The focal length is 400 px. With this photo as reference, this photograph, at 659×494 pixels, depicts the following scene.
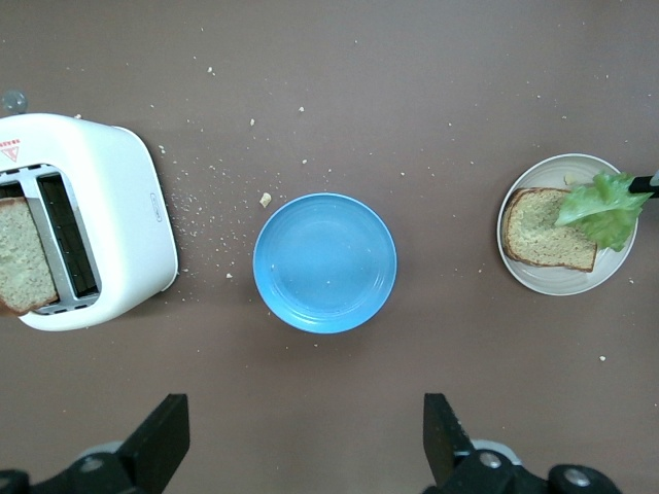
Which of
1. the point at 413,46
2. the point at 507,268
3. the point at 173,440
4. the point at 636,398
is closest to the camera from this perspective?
the point at 173,440

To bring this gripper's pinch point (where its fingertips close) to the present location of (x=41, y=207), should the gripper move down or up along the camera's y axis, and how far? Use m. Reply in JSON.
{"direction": "up", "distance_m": 0.107}

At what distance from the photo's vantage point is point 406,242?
22.41 inches

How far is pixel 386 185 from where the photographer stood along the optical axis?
55.6 cm

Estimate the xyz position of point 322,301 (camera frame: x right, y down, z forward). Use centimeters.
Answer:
(-1.5, 7.1, 57.6)

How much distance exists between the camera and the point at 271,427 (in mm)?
614

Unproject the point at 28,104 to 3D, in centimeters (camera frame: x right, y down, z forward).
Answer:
(-40.7, -19.6, 52.8)

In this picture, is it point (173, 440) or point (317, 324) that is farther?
point (317, 324)

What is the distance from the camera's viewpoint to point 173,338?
587 millimetres

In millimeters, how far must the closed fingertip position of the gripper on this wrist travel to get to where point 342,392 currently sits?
468

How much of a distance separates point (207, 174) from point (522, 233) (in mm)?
440

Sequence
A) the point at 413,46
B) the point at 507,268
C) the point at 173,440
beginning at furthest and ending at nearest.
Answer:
the point at 507,268 → the point at 413,46 → the point at 173,440

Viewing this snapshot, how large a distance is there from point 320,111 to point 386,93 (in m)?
0.092

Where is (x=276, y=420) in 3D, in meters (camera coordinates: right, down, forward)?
(-0.087, 0.260, 0.612)

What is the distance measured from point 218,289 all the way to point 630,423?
67.0cm

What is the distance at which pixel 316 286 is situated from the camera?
0.573 meters

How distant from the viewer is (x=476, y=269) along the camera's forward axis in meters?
0.577

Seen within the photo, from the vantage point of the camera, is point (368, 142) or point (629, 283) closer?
point (368, 142)

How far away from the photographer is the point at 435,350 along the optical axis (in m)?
0.596

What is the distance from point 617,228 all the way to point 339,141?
38.3cm

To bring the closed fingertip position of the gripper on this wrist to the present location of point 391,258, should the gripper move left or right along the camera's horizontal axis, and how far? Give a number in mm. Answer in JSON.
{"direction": "right", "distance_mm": 92}

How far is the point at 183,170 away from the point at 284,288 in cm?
21.5

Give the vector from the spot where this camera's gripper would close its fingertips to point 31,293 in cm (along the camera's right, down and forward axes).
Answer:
(-28.1, -2.1, 21.8)

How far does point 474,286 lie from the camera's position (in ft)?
1.906

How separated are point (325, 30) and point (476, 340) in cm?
48.4

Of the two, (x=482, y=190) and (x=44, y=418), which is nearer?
(x=482, y=190)

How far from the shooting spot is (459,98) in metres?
0.537
